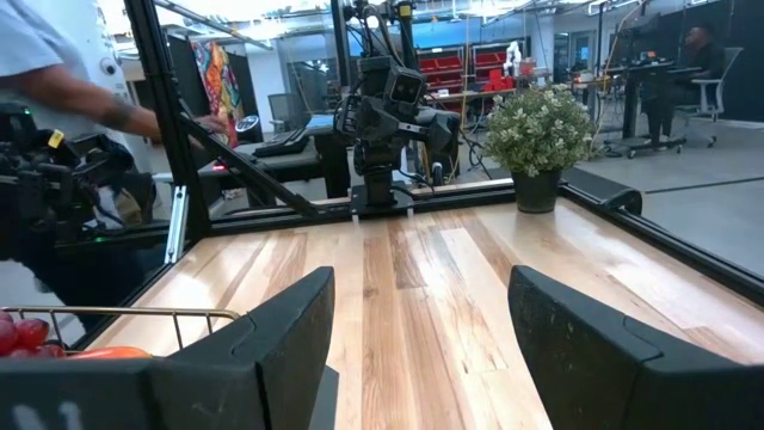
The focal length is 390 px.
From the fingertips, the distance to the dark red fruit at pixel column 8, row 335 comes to 0.29 meters.
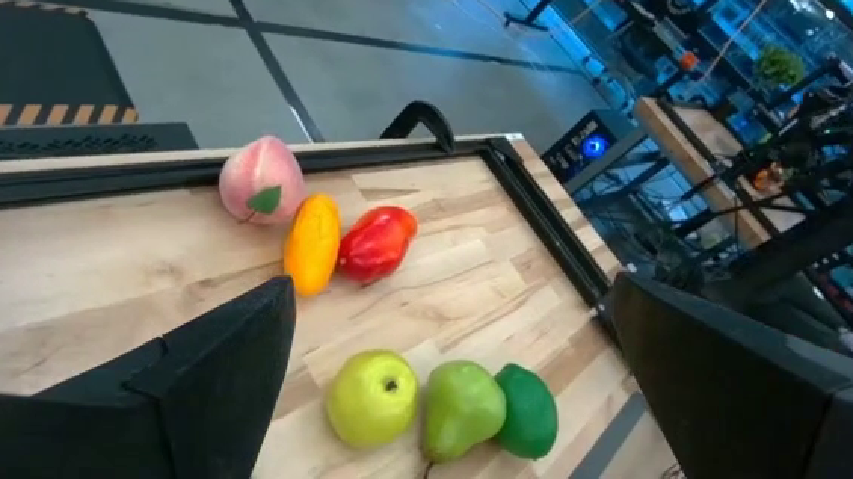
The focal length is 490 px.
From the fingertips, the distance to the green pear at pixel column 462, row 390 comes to 0.35 meters.
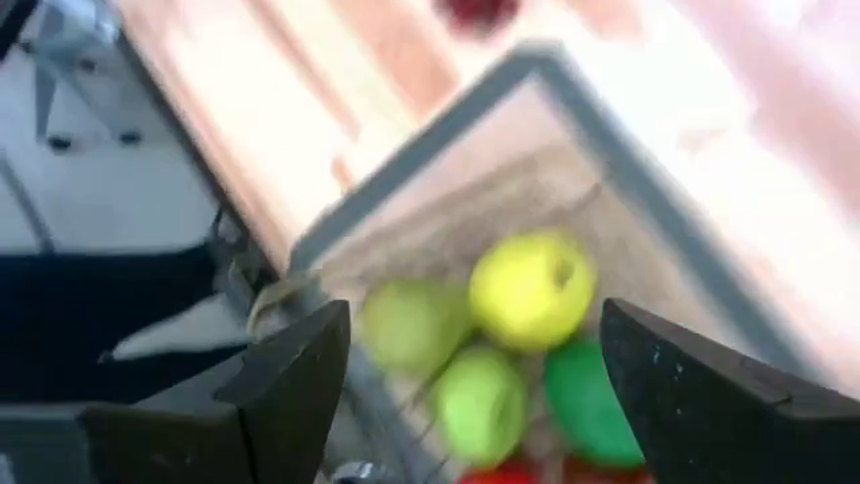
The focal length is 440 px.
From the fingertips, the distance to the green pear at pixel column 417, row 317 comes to 0.18 meters.
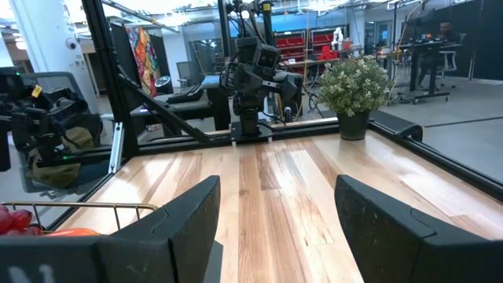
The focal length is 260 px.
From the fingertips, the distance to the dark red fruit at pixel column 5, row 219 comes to 0.30 meters.
